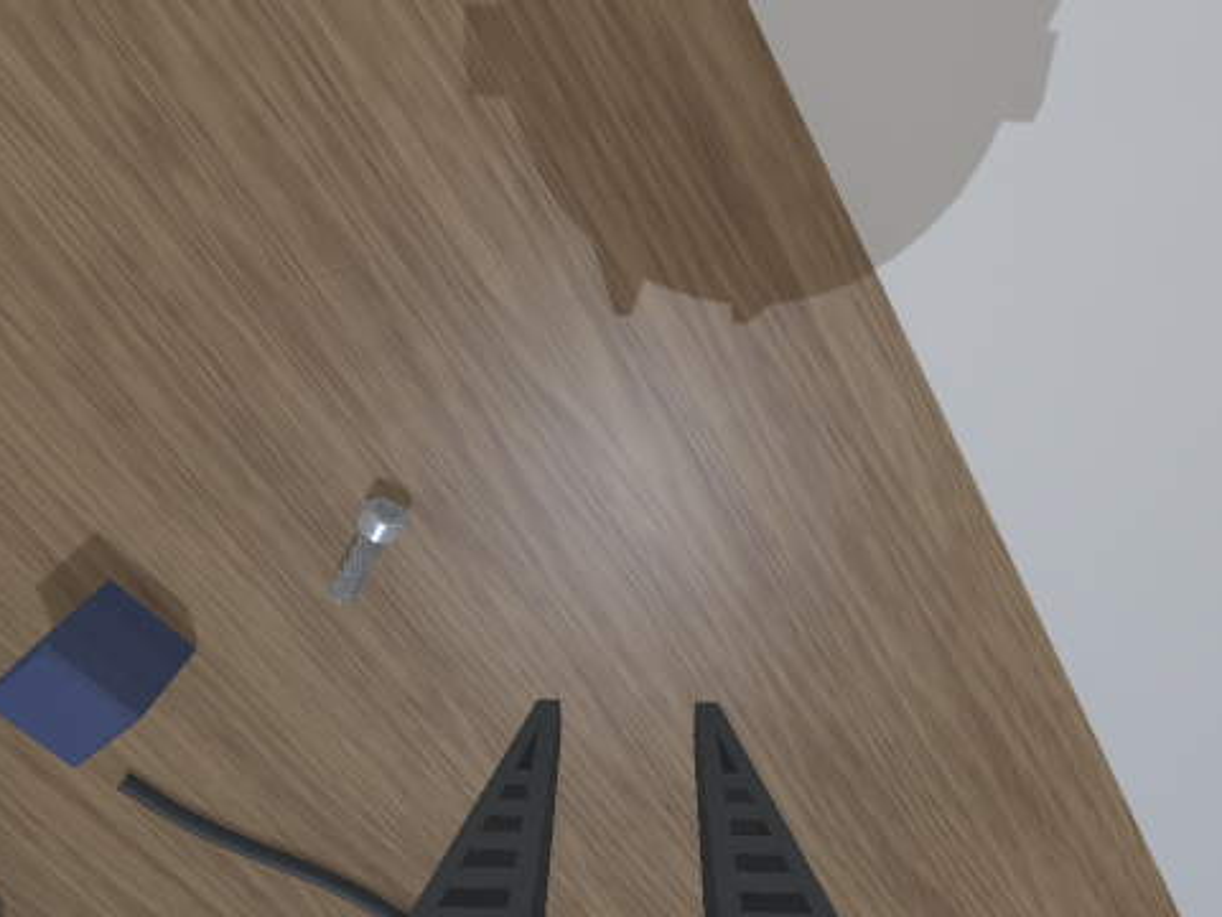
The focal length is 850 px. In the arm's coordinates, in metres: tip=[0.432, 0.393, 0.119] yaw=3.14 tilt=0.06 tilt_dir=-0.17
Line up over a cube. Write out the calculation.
Cube: pixel (90, 676)
Spot straight below the gripper: (650, 479)
Error right in the picture ≈ -0.120 m
Error up in the picture ≈ -0.041 m
Picture right, in the arm's axes = (cos(yaw), sin(yaw)) = (cos(3.14), sin(3.14)) = (-1.000, 0.002)
Picture up, in the arm's axes = (-sin(yaw), cos(yaw)) = (-0.002, -1.000)
Move = error right × picture right + error up × picture up = -0.120 × (-1.000, 0.002) + (-0.041) × (-0.002, -1.000) = (0.120, 0.041) m
Goal = tip + move = (0.432, 0.393) + (0.120, 0.041) = (0.552, 0.434) m
Distance to move = √(0.120² + 0.041²) = 0.127 m
Lined up to begin with (within 0.02 m)? 0.127 ≥ 0.02, so no
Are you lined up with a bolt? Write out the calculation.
Bolt: pixel (367, 546)
Spot straight below the gripper: (650, 479)
Error right in the picture ≈ -0.061 m
Error up in the picture ≈ -0.015 m
Picture right, in the arm's axes = (cos(yaw), sin(yaw)) = (cos(3.14), sin(3.14)) = (-1.000, 0.002)
Picture up, in the arm's axes = (-sin(yaw), cos(yaw)) = (-0.002, -1.000)
Move = error right × picture right + error up × picture up = -0.061 × (-1.000, 0.002) + (-0.015) × (-0.002, -1.000) = (0.061, 0.015) m
Goal = tip + move = (0.432, 0.393) + (0.061, 0.015) = (0.493, 0.408) m
Distance to move = √(0.061² + 0.015²) = 0.063 m
Lined up (within 0.02 m)? 0.063 ≥ 0.02, so no
